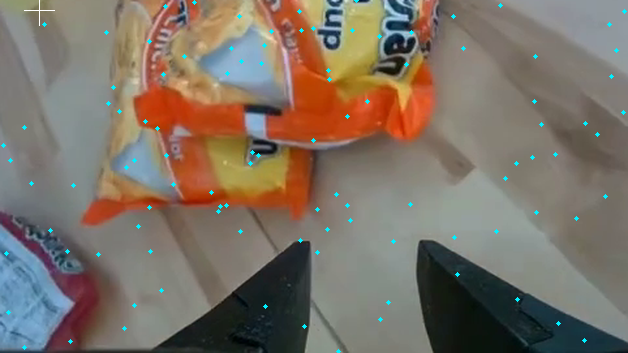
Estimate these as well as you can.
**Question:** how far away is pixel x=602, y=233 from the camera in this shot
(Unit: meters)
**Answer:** ~0.131m

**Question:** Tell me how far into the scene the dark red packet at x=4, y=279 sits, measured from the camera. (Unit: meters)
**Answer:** ~0.235m

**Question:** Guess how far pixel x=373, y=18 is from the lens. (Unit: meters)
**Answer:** ~0.145m

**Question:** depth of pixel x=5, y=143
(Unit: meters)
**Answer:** ~0.311m

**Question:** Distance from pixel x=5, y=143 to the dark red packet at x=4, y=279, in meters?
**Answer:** ~0.121m

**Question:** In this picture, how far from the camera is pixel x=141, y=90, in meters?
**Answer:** ~0.193m

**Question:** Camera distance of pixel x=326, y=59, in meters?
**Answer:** ~0.150m

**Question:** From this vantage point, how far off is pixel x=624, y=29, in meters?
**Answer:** ~0.141m

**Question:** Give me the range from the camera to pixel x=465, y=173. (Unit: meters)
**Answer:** ~0.156m

